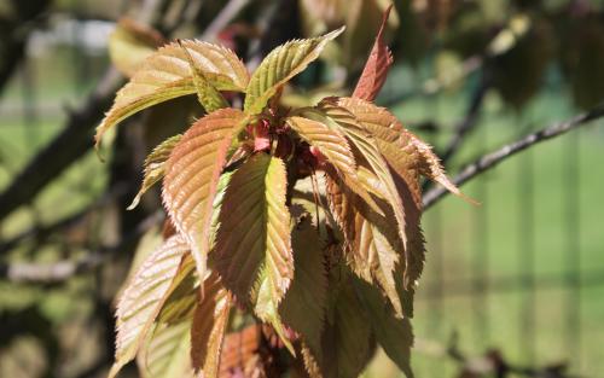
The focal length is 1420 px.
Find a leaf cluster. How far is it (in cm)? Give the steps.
Pixel: (274, 219)
Edge pixels: (267, 374), (282, 45)
Apparent size = √((282 − 267)² + (374 − 45)²) = 329 px
Physical size ≈ 13.9 cm
Depth = focal length × physical size ÷ apparent size = 1420 × 13.9 ÷ 329 = 60.0 cm
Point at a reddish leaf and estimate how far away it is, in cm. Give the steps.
Pixel: (375, 65)
Edge pixels: (365, 99), (391, 6)
Apparent size = √((391 − 365)² + (99 − 6)²) = 97 px
Physical size ≈ 4.3 cm
Depth = focal length × physical size ÷ apparent size = 1420 × 4.3 ÷ 97 = 62.9 cm
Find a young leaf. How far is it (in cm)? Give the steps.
Pixel: (257, 237)
Edge pixels: (255, 155), (289, 345)
Apparent size = √((289 − 255)² + (345 − 155)²) = 193 px
Physical size ≈ 7.9 cm
Depth = focal length × physical size ÷ apparent size = 1420 × 7.9 ÷ 193 = 58.1 cm
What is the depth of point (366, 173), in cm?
58.5
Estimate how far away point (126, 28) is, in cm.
86.3
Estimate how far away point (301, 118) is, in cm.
59.0
